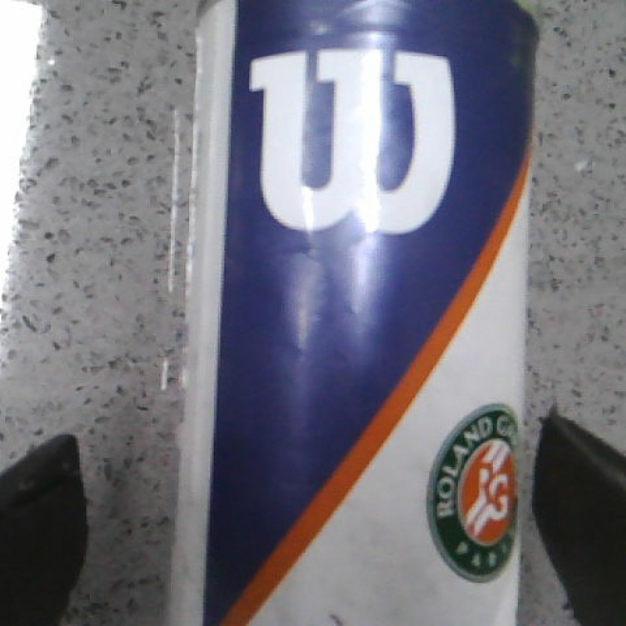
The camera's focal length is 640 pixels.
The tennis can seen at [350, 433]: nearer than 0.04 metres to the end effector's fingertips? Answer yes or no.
yes
